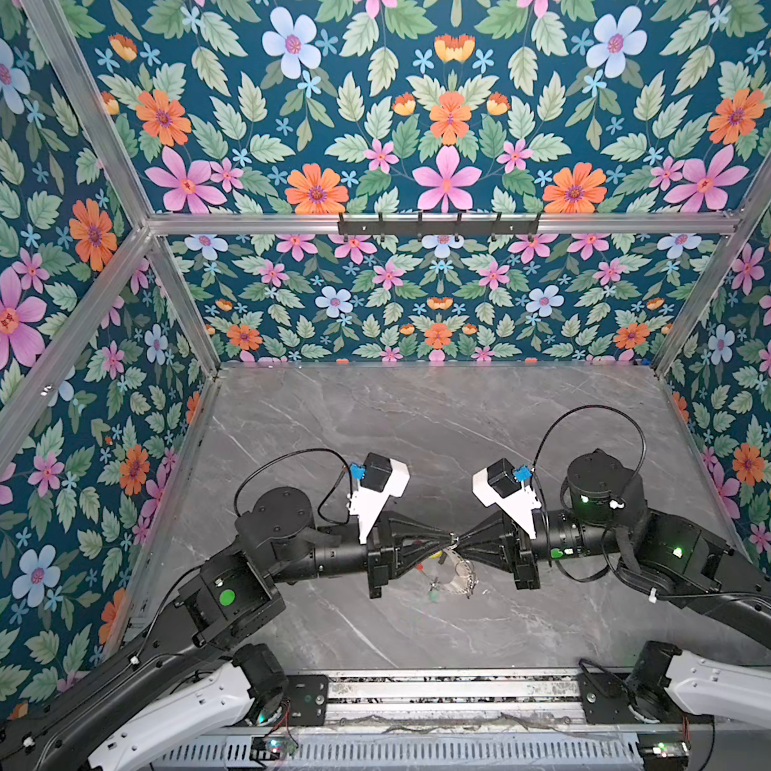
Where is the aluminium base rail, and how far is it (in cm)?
(510, 720), 74.3 cm
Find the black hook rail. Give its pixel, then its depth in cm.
(418, 225), 93.9 cm
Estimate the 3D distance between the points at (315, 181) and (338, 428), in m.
0.523
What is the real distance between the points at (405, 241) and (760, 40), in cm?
65.8
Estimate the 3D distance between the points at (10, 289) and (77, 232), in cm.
17.8
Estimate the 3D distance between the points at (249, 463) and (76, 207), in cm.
56.4
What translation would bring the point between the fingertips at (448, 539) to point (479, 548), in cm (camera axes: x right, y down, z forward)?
4.1, 2.1, 3.4
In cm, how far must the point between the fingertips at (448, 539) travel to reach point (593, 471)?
18.3
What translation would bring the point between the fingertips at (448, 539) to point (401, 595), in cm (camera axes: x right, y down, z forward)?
-6.3, 19.0, 31.0
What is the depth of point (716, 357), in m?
1.056
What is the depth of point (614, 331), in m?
1.190
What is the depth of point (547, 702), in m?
0.765
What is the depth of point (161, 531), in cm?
98.4
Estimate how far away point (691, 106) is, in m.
0.802
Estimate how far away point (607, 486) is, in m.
0.474
